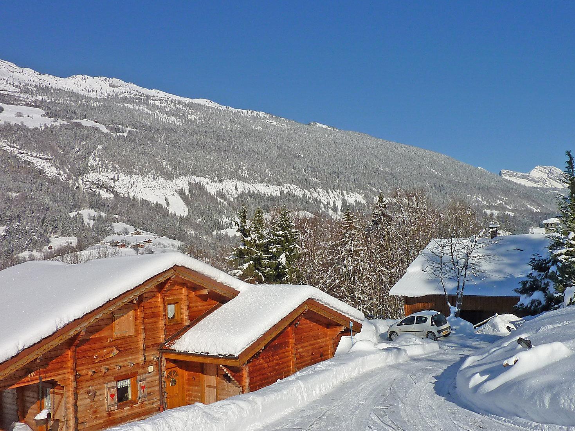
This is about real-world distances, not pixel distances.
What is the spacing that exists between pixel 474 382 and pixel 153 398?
444 inches

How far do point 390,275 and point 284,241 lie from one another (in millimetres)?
11704

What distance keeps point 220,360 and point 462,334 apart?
16183 mm

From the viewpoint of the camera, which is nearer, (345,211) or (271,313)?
(271,313)

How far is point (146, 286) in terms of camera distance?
53.5 ft

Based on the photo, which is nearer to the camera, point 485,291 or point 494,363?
point 494,363

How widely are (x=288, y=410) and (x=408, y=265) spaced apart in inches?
1483

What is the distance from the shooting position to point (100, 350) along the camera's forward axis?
52.1 ft

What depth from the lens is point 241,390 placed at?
54.1 ft

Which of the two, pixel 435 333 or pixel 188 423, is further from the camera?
pixel 435 333

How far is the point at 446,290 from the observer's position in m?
34.1

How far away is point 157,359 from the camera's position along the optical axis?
17.5m

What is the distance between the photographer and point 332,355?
21845mm

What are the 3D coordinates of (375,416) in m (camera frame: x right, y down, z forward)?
(2.06, 4.72, 10.98)

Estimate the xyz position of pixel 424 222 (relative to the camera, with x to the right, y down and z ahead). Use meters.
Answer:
(14.48, 0.79, 50.08)

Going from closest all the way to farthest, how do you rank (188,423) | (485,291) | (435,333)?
(188,423) < (435,333) < (485,291)

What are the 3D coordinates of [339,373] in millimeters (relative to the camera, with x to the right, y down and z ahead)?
(1728, 5195, 15509)

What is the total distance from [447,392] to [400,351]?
7104 mm

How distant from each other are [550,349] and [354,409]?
193 inches

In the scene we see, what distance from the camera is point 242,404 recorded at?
423 inches

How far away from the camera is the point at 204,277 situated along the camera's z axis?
18.7 m

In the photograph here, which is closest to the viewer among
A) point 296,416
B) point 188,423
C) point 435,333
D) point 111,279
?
point 188,423

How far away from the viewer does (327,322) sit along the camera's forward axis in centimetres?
2152
